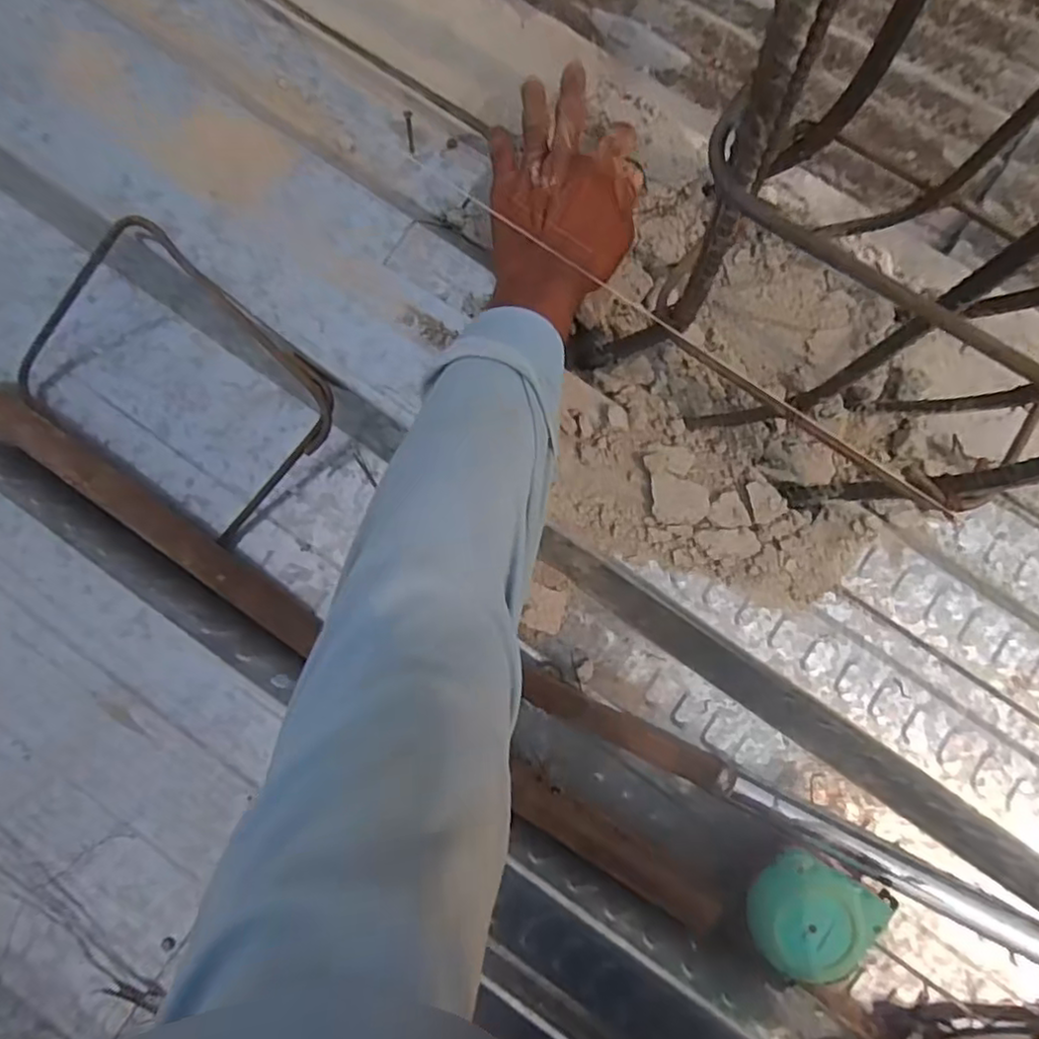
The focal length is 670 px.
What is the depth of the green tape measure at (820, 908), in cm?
46.4
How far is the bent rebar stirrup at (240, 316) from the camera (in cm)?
50.5
